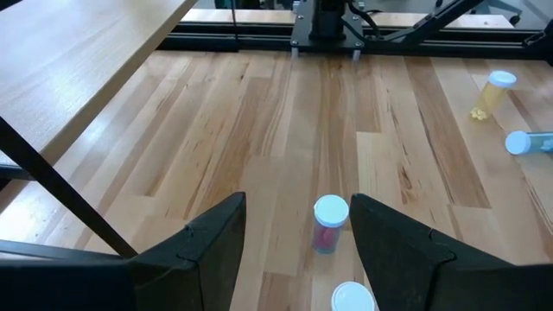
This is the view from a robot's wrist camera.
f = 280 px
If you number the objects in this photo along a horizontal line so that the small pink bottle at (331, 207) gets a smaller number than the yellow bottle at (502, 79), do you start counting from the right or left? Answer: Left.
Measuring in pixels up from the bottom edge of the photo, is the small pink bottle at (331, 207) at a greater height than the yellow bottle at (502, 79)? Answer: No.
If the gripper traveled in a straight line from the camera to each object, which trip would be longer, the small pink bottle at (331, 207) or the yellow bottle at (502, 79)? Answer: The yellow bottle.
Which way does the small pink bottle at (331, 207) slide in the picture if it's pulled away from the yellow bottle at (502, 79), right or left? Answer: Left.
